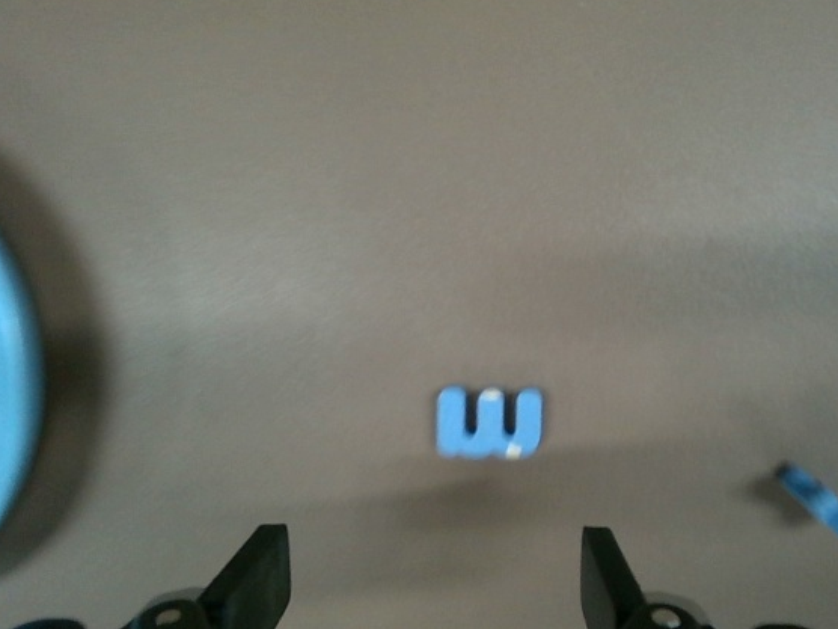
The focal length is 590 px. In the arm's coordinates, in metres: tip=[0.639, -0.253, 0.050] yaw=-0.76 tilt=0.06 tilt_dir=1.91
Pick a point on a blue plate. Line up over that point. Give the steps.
Blue plate: at (11, 338)
Spot straight below the gripper: (450, 507)
Gap right in the image: about -0.143 m
Gap up in the image: about 0.065 m
Image right, in the arm's axes = (cos(yaw), sin(yaw)) = (cos(-0.76), sin(-0.76)) = (0.725, -0.689)
Image up, in the arm's axes = (-sin(yaw), cos(yaw)) = (0.689, 0.725)
Move = gap right * image right + gap up * image up = -0.143 * (0.725, -0.689) + 0.065 * (0.689, 0.725) = (-0.059, 0.146) m
New position = tip + move = (0.639, -0.253) + (-0.059, 0.146) = (0.580, -0.107) m
Distance to move = sqrt((-0.059)^2 + 0.146^2) = 0.157 m
Already lined up (within 0.02 m)? 0.157 >= 0.02, so no
